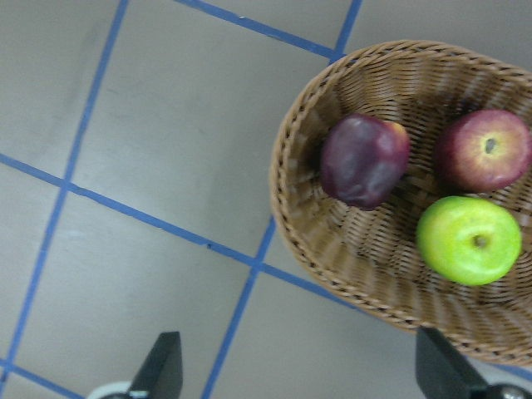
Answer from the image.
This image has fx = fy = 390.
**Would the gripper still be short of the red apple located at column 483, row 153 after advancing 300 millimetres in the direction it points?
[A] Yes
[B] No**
[B]

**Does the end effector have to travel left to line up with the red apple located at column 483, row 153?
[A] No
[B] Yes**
[A]

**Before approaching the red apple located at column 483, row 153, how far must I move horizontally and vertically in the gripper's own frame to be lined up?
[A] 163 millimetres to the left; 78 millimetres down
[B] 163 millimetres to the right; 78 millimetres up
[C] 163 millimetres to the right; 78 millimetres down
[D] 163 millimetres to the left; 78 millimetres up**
[B]

